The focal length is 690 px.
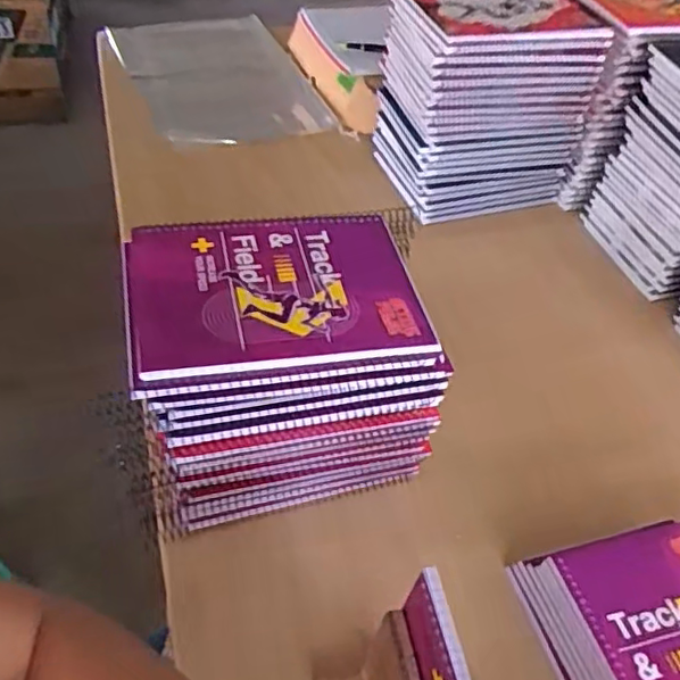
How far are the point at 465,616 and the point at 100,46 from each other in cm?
120.6

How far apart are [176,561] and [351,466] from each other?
0.159 metres

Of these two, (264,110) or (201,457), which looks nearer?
(201,457)

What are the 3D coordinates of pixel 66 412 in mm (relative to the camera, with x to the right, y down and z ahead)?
(-774, 204, 1933)

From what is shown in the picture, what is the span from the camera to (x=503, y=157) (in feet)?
2.929

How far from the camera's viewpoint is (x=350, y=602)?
0.538 meters

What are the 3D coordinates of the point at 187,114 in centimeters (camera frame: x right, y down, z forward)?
(-25.2, -37.1, 112.8)

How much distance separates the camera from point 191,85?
1.133 m

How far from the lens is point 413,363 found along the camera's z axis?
48.1 centimetres

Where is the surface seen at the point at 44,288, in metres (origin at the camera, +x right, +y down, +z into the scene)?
(-0.975, -0.171, 2.258)

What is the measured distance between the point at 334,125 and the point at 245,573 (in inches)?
29.47

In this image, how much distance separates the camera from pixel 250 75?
1.231 m

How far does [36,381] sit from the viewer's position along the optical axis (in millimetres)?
2012

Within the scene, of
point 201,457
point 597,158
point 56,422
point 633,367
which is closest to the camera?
point 201,457

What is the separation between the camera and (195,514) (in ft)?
1.824

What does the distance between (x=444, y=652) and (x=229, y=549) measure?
9.70 inches

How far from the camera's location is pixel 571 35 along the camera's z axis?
0.784 m

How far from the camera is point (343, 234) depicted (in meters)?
0.561

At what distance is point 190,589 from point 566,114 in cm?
70.2

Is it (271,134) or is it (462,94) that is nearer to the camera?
(462,94)

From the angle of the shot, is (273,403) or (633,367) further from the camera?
(633,367)

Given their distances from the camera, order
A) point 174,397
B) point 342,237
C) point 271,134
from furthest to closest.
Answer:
point 271,134 > point 342,237 > point 174,397

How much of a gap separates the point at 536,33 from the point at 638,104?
16.9cm
